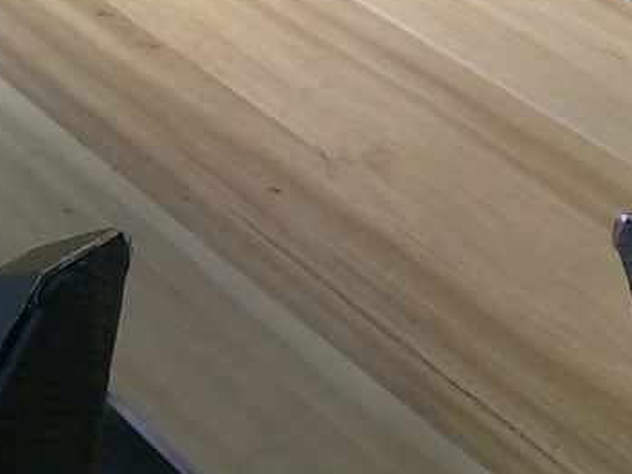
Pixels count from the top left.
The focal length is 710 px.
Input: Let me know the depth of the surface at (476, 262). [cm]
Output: 23.5 cm
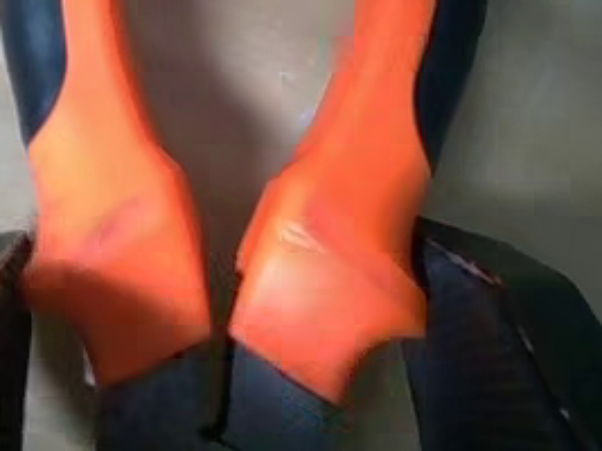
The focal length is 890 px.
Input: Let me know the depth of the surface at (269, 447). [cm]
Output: 8.8 cm
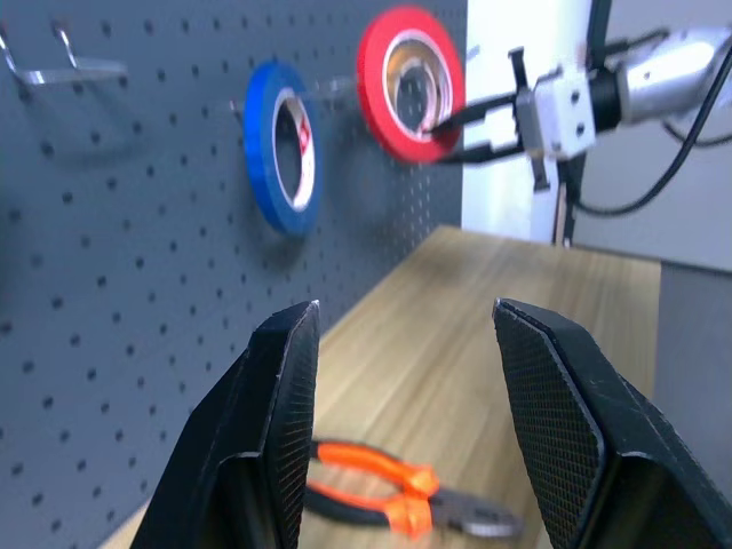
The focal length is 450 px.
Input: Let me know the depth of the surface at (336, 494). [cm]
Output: 29.6 cm
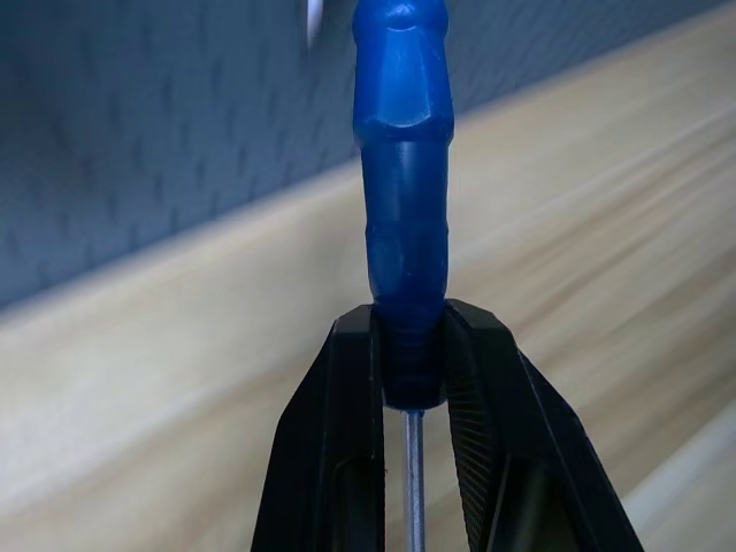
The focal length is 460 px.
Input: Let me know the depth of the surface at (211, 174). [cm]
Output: 26.9 cm
